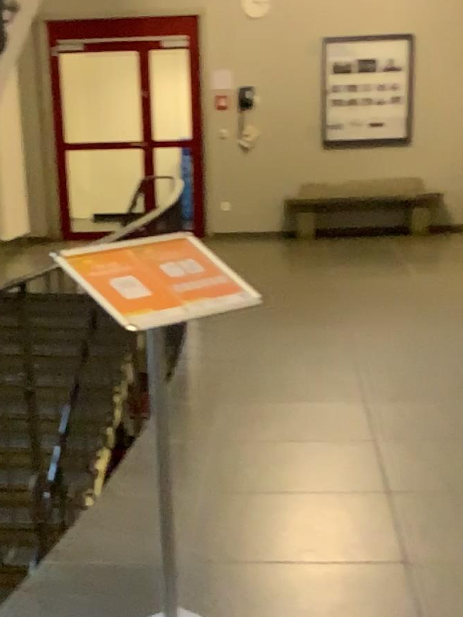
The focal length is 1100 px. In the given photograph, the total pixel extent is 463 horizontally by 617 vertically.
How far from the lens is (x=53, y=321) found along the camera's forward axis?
3642 millimetres

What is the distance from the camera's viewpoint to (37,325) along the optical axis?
3.55 m

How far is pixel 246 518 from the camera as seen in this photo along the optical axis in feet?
12.4

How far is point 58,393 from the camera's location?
3678mm

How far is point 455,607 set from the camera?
3.06 m

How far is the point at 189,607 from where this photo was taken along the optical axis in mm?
3102
